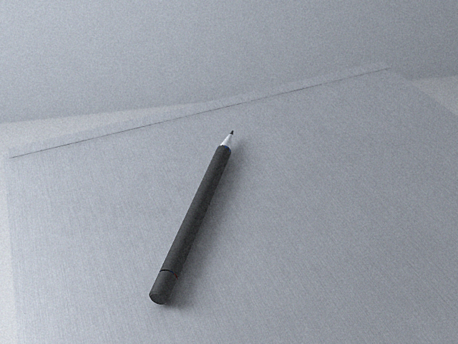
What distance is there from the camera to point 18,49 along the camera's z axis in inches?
98.28

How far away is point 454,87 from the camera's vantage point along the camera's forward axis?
293.2 cm

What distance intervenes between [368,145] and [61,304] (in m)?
0.21

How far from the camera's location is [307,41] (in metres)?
2.73

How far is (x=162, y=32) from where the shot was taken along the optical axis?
256.2cm

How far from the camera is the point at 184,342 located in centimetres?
21.5

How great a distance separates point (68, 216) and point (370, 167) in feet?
0.60

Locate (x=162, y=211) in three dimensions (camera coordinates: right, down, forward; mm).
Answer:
(-37, 22, 278)

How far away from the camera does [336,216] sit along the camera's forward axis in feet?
0.89

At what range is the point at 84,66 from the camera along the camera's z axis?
260.9cm

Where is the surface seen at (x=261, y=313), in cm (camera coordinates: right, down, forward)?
(1.5, 6.5, 22.5)

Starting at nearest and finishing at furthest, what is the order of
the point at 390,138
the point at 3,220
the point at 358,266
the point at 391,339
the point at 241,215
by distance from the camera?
the point at 391,339, the point at 358,266, the point at 241,215, the point at 390,138, the point at 3,220

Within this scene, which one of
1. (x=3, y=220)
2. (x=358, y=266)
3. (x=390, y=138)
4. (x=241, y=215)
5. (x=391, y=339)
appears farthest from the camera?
(x=3, y=220)

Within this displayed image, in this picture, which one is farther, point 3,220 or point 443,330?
point 3,220

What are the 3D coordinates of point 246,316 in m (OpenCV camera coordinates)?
(0.008, 0.066, 0.224)

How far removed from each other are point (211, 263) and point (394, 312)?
89mm

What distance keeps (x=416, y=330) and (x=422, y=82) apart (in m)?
3.04

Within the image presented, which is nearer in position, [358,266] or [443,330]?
[443,330]

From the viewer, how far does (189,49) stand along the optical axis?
2646 millimetres

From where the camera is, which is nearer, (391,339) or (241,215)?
(391,339)

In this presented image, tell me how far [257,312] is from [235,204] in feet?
0.24

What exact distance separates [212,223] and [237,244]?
0.069ft

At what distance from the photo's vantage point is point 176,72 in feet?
8.92
